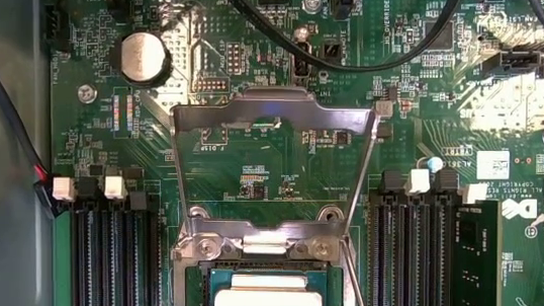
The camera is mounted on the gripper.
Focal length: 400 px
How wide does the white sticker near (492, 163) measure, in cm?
~1.3cm.
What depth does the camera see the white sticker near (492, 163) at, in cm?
~16.2cm.
